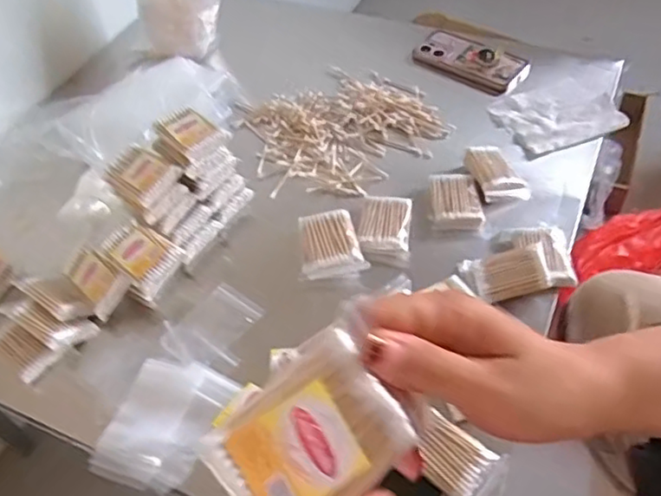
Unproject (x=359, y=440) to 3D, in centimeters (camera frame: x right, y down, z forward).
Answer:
(1.2, 7.6, 24.6)

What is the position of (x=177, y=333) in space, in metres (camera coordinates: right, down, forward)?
(-0.162, 0.090, 0.659)

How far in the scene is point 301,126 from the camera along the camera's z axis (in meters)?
0.839

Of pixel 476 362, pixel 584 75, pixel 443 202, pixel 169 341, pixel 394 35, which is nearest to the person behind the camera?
pixel 476 362

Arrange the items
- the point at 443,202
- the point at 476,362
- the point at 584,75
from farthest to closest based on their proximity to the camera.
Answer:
1. the point at 584,75
2. the point at 443,202
3. the point at 476,362

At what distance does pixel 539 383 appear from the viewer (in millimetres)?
263

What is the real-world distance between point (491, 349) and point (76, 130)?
2.209 ft

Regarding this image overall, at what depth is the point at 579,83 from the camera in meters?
0.882

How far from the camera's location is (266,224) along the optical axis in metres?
0.775

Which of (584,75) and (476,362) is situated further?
(584,75)

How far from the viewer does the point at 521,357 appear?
0.875ft

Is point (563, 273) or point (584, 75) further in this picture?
point (584, 75)

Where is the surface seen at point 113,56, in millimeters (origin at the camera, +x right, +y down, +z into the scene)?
(-330, -290, 947)

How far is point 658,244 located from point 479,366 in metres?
0.998

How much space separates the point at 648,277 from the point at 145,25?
0.768 metres

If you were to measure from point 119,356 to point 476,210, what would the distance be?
424 mm

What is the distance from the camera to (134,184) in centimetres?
66.6

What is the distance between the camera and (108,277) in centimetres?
65.1

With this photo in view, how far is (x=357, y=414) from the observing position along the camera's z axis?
0.248 meters

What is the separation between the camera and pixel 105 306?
2.154 ft

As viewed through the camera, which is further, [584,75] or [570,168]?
[584,75]

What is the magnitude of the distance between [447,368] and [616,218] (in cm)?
103.0

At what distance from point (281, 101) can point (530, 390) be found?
677 mm
